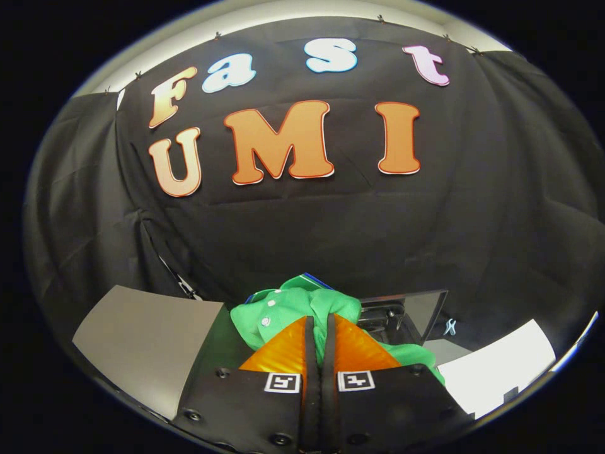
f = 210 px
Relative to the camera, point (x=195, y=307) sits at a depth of 334 millimetres.
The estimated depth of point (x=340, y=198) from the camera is 755 millimetres.
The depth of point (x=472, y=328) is 774 millimetres.
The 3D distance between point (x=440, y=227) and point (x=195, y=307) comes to 910 millimetres.
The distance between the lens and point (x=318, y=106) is 620 millimetres.
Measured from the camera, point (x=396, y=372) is 56 millimetres away.
